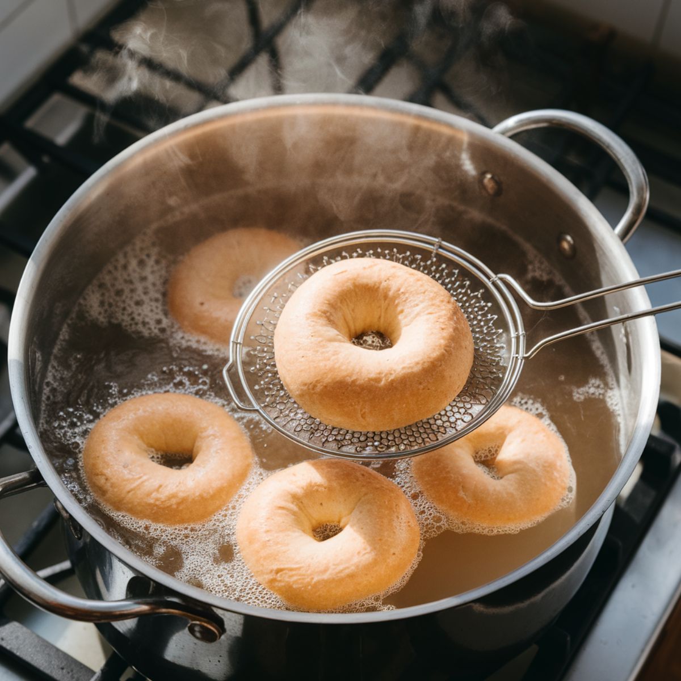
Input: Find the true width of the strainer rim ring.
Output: 0.159 metres
